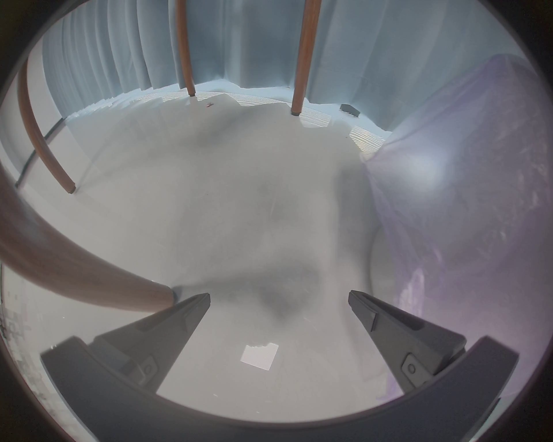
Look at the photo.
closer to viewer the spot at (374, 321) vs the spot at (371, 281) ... the spot at (374, 321)
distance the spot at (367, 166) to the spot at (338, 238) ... 7.0 inches
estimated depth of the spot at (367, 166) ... 9.9 inches
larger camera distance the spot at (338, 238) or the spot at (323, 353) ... the spot at (338, 238)
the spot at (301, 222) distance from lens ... 7.2 inches
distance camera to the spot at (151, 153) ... 8.6 inches
